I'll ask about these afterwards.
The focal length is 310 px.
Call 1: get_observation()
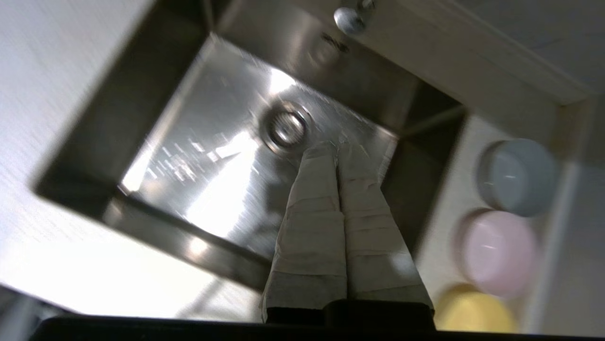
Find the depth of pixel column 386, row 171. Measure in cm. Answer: 69.4
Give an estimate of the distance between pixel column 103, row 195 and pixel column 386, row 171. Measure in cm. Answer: 56.5
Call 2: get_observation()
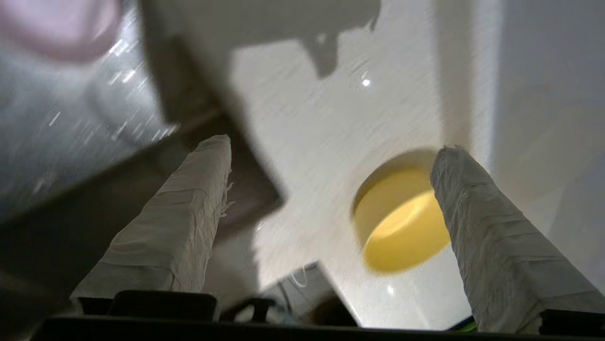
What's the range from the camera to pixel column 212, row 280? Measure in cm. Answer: 34.5
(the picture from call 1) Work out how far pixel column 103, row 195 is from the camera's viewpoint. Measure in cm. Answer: 53.3
